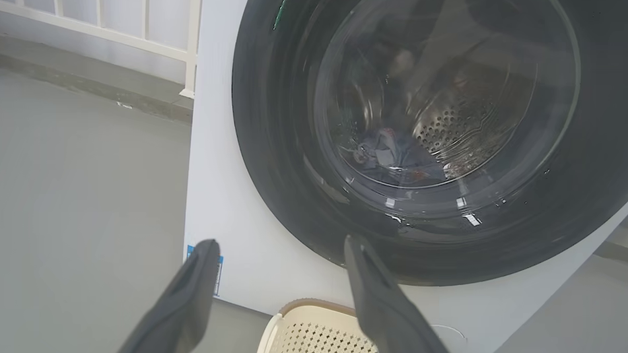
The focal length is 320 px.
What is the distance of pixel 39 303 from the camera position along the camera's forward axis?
0.491 metres

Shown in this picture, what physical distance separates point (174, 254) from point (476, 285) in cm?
58.9

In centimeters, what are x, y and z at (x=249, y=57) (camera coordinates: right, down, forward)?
(-7.2, -13.1, 36.6)

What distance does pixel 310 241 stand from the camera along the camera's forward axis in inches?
18.01

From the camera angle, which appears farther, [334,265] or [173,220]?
[173,220]

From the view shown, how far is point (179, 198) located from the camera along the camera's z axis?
2.761ft

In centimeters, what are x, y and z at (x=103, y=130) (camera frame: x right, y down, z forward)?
(-71.3, -15.6, 105.7)

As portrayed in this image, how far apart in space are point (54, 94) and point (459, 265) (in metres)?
1.506

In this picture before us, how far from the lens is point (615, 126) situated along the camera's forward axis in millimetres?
360

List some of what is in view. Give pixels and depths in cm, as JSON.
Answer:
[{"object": "white railing", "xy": [73, 23], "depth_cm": 117.7}]

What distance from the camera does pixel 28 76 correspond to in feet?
4.039

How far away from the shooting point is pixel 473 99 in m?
0.422

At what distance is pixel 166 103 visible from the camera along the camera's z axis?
1187mm

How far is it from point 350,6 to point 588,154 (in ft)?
1.037

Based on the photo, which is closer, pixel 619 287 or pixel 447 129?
pixel 447 129

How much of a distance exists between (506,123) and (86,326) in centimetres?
69.8

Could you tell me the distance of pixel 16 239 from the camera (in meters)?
0.589

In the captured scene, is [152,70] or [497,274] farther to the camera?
[152,70]
